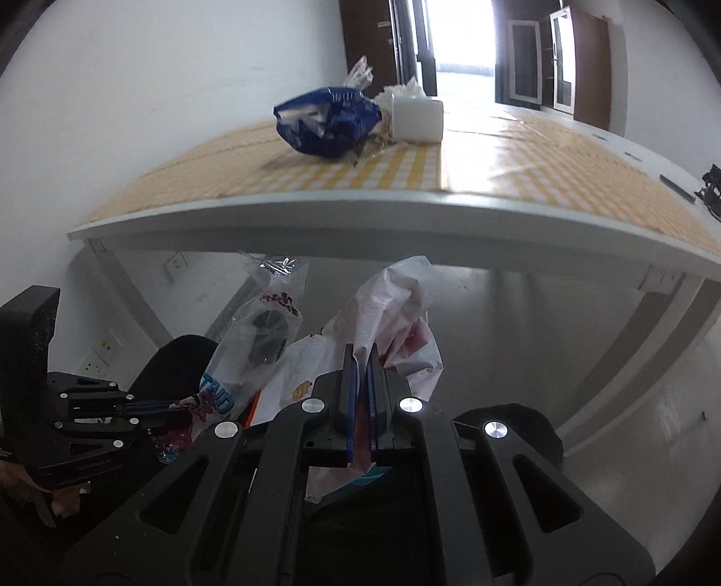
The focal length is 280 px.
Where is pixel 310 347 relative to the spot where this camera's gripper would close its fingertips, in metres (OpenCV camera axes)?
(-0.028, -0.003, 0.016)

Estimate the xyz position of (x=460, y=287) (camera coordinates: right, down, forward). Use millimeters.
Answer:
(419, 8, 1102)

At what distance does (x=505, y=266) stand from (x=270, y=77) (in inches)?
59.15

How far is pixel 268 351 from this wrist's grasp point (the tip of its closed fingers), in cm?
10.0

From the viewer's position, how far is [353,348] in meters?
0.117

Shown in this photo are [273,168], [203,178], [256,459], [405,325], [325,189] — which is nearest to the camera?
[256,459]

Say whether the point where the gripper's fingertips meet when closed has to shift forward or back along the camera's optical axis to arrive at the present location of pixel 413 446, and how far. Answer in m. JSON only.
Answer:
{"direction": "back", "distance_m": 0.062}

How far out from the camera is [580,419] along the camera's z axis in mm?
575

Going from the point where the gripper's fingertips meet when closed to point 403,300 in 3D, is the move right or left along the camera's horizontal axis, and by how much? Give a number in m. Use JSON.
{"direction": "right", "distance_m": 0.020}

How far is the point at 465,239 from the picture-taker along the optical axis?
17.9 cm

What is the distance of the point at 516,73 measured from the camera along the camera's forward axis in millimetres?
2031

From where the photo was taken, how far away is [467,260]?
190 millimetres

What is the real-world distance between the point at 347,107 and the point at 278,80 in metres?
1.367

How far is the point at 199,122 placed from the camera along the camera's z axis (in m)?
0.773

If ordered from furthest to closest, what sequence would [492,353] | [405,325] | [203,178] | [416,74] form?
[416,74], [492,353], [203,178], [405,325]

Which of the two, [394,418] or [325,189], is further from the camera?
[325,189]

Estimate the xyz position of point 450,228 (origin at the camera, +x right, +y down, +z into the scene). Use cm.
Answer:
(6.0, -3.9, 17.6)

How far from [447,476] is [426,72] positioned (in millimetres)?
3675

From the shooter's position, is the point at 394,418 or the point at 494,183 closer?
the point at 394,418

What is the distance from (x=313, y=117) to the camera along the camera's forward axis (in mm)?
245

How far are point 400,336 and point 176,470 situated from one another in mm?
109

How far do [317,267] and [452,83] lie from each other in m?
3.075

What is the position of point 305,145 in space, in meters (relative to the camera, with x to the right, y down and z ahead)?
(-0.057, -0.146, 0.258)

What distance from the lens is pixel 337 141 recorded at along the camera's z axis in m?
0.251

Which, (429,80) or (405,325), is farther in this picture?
(429,80)

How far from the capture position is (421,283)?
13.4cm

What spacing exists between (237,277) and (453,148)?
3.622ft
